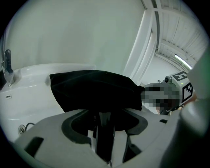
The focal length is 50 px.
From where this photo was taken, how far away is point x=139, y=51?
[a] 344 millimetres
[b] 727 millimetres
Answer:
[b] 727 millimetres
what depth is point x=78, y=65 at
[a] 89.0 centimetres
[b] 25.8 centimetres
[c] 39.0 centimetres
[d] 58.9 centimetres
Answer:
[b] 25.8 centimetres
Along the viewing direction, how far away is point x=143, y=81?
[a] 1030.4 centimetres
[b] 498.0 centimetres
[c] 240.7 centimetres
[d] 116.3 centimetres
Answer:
[c] 240.7 centimetres
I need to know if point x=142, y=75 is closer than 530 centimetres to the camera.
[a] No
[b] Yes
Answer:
[b] Yes
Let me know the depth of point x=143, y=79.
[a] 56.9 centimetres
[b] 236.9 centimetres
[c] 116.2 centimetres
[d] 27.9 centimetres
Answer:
[b] 236.9 centimetres
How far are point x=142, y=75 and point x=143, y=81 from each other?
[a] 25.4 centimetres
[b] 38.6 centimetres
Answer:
[b] 38.6 centimetres
